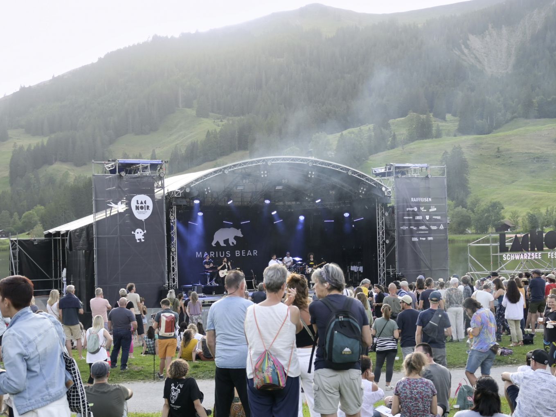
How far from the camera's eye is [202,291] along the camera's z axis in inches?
921

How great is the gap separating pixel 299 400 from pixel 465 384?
2950 mm

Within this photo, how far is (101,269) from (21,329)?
16.2 m

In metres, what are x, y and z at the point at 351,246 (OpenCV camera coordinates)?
(2.74, 1.44, 24.78)

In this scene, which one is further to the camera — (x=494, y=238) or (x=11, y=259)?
(x=494, y=238)

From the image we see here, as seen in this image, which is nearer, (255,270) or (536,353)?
(536,353)

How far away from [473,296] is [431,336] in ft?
5.64

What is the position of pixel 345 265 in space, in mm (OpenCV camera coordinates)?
(2536, 2152, 25030)

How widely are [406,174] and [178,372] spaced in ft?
56.9

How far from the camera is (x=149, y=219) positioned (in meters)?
19.3

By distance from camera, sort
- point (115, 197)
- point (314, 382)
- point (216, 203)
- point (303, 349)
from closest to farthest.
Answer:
point (314, 382)
point (303, 349)
point (115, 197)
point (216, 203)

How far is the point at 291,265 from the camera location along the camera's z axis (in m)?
23.7

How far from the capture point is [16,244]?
21543 mm

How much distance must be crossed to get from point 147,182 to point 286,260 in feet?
21.4

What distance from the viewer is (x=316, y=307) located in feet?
13.3

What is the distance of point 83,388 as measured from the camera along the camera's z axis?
3.58 m

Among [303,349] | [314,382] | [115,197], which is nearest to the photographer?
[314,382]

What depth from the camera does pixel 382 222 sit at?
22.5 metres

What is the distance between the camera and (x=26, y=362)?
3063 millimetres

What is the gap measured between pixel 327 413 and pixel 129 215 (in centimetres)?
1577

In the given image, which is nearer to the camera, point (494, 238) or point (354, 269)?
point (354, 269)

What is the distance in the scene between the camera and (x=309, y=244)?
2541cm

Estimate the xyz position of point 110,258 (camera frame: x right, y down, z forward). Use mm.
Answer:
(-4734, 1408, 18898)
